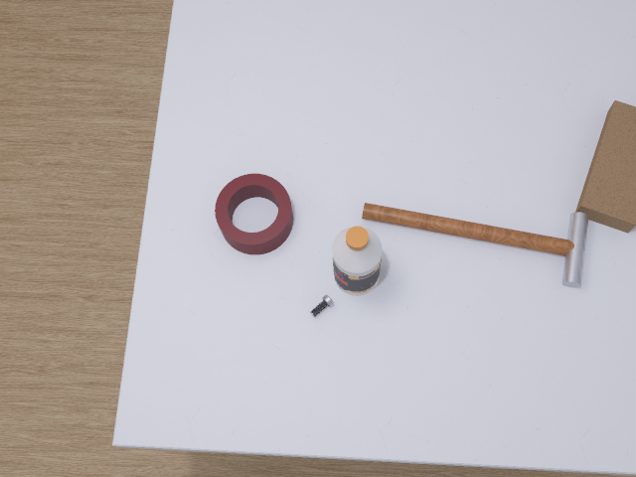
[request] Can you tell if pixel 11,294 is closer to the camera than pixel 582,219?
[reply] no
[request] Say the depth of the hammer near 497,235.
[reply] 118cm
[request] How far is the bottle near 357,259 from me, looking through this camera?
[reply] 106cm
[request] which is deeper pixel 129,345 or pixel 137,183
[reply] pixel 137,183
